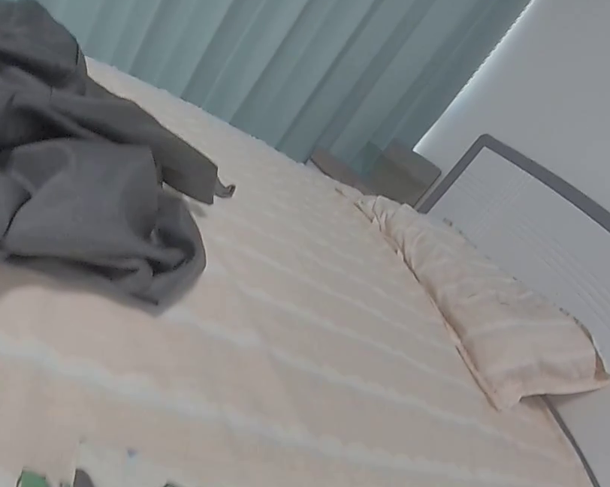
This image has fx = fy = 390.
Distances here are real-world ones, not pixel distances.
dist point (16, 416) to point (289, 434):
16.6 centimetres.
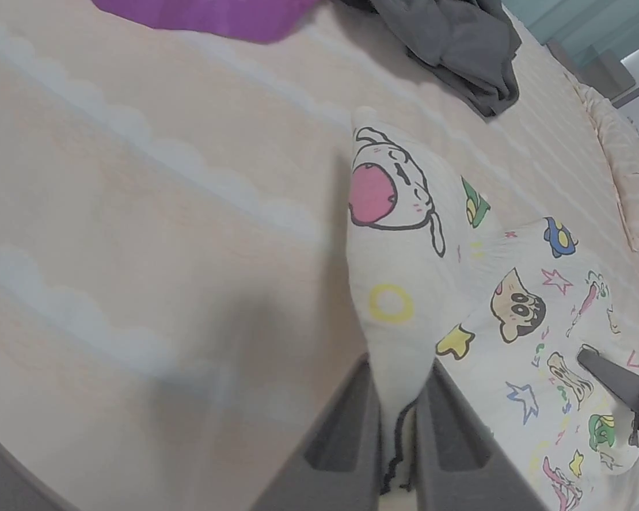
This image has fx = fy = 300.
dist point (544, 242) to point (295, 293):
15.5 centimetres.
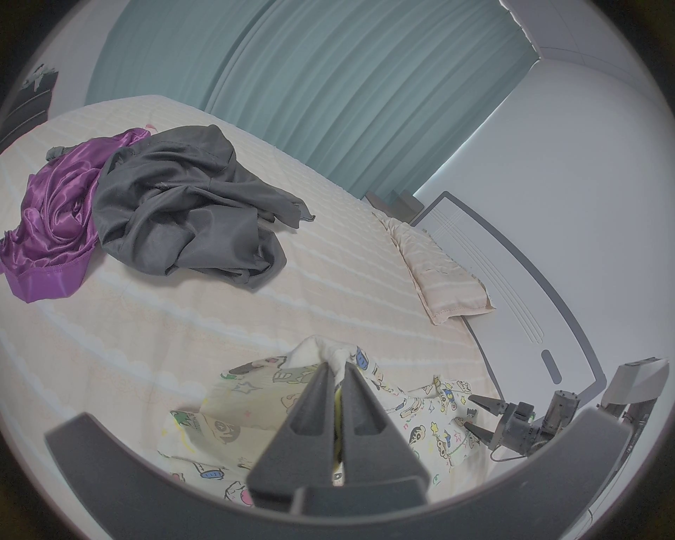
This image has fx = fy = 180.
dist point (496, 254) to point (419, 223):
63.7 centimetres.
